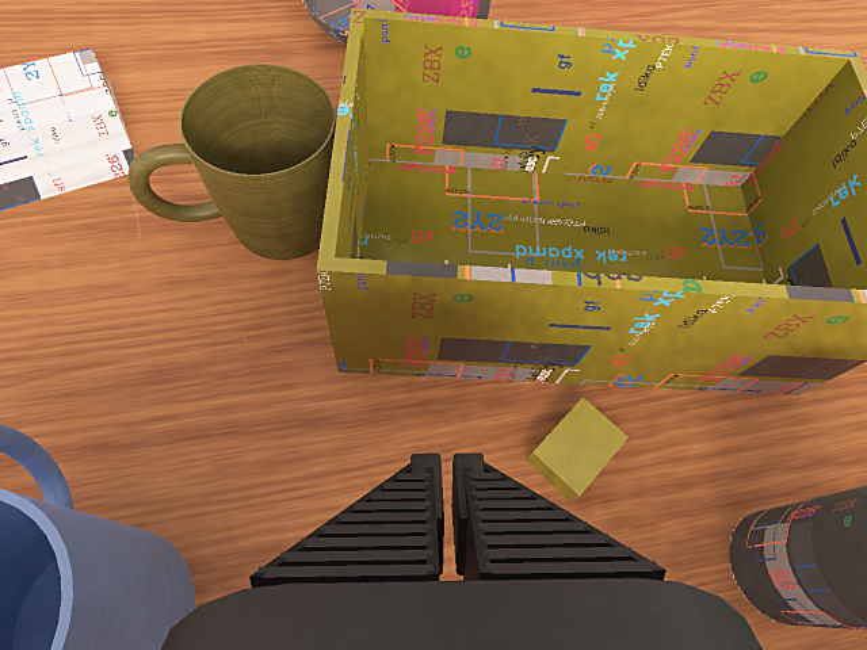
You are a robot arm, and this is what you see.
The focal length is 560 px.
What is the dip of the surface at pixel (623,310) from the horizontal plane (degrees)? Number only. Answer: 90
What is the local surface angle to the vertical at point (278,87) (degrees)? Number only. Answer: 1
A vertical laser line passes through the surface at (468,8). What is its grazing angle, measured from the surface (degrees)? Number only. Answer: 0
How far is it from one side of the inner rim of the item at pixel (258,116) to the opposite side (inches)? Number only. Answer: 3
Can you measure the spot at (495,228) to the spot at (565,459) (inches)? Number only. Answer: 6
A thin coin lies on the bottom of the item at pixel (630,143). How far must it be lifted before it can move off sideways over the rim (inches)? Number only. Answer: 4
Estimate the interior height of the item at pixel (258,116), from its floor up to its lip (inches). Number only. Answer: 3
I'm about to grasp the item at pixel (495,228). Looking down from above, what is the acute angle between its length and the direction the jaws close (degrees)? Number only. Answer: 2
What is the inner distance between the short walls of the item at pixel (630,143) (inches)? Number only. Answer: 10
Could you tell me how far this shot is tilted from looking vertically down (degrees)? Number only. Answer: 26
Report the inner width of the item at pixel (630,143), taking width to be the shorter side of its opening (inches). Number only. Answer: 6
